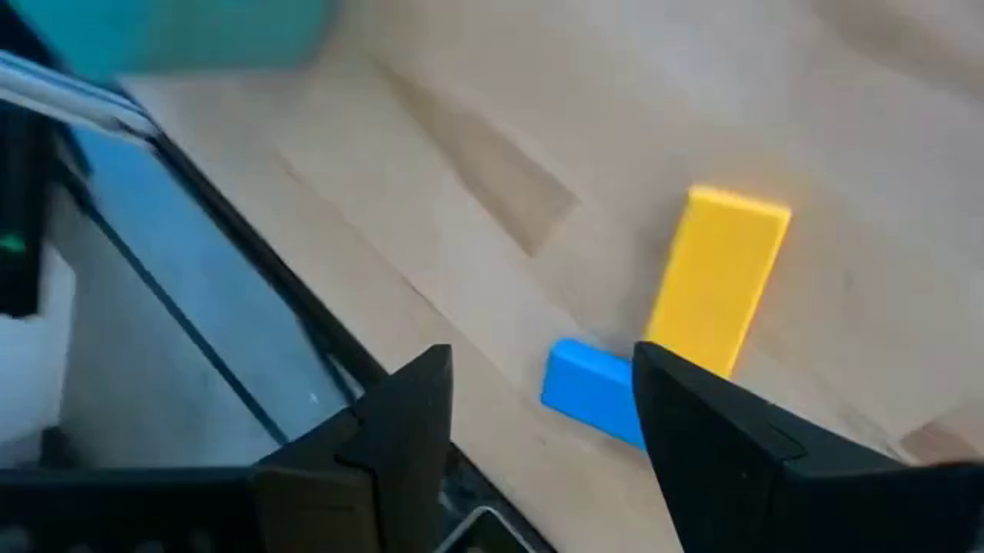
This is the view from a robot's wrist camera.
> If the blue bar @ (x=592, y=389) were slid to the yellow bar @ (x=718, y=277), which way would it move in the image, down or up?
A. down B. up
B. up
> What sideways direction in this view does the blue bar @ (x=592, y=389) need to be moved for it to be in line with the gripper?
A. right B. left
B. left
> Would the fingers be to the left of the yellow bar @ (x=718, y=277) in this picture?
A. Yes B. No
A. Yes
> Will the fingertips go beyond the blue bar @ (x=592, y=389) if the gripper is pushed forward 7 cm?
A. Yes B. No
A. Yes
